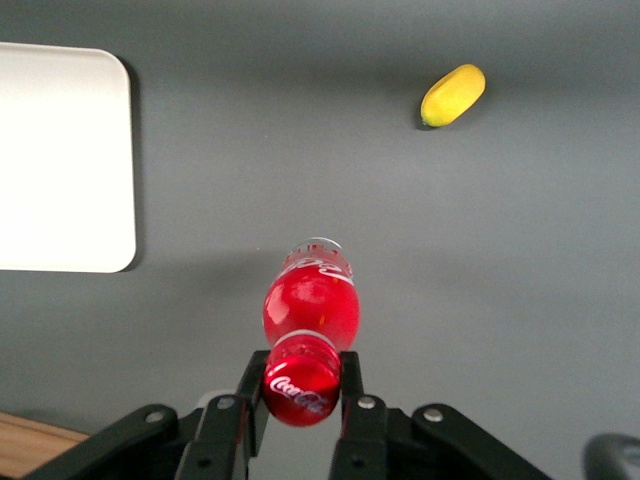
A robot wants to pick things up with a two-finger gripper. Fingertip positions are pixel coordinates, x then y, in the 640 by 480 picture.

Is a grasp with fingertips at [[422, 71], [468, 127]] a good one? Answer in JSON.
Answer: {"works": true}

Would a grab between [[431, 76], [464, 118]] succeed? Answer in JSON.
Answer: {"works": true}

